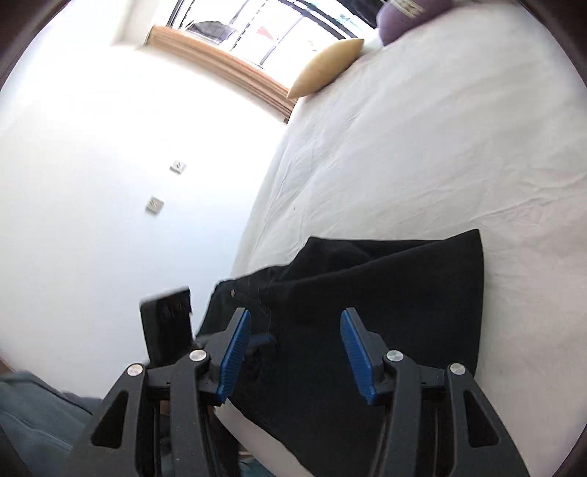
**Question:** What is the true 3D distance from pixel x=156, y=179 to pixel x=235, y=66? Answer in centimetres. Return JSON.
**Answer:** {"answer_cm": 135.1}

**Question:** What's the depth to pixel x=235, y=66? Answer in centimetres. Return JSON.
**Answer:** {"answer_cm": 148.2}

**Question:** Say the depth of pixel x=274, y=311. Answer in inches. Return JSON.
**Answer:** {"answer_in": 11.5}

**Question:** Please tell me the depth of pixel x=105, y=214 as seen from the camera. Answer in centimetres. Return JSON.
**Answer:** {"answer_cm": 88.0}

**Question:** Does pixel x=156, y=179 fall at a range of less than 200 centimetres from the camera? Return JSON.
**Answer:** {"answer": true}

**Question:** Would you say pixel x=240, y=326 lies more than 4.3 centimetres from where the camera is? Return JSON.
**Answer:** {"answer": true}

